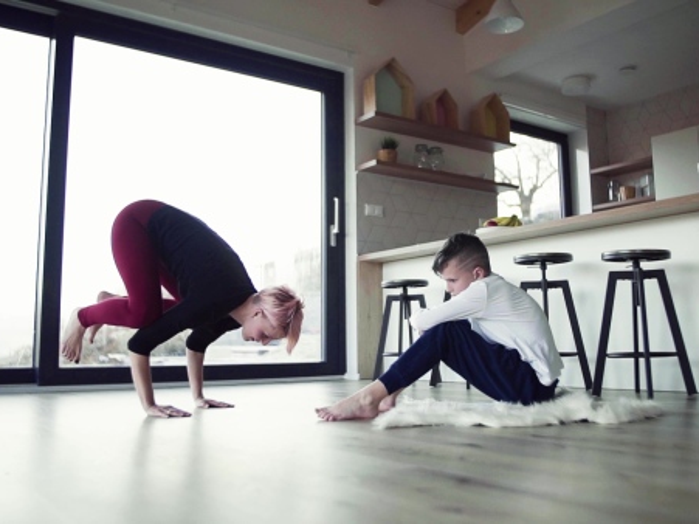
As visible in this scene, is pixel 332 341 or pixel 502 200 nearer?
pixel 332 341

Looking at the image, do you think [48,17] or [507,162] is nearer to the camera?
[48,17]

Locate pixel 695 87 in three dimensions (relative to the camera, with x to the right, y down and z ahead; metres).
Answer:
(3.25, -1.64, 6.29)

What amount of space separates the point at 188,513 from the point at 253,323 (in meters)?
1.42

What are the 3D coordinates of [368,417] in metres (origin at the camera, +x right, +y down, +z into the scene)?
(0.06, 0.49, 2.16)

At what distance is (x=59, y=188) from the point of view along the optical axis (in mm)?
3847

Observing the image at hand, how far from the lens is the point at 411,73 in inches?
208

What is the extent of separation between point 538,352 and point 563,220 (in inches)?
56.5

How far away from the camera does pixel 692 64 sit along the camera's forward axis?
5828mm

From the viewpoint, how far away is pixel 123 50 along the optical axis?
4.26 meters

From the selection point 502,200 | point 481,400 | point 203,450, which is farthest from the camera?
point 502,200

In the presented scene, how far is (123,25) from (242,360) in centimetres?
219

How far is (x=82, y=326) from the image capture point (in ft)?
8.04

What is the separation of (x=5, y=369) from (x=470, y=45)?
13.8 ft

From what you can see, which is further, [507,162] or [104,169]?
[507,162]

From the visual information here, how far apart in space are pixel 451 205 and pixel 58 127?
293 centimetres

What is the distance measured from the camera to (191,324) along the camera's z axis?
7.67 feet

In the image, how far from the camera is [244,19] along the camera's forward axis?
4.45 metres

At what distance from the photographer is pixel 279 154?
4838 millimetres

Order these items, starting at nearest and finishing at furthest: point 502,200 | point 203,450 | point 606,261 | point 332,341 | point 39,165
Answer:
point 203,450 → point 606,261 → point 39,165 → point 332,341 → point 502,200

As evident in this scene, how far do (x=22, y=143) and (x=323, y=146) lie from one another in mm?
1996

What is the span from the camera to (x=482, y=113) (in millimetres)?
5485

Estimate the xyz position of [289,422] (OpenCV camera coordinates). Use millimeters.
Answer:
(-190, 506, 2151)
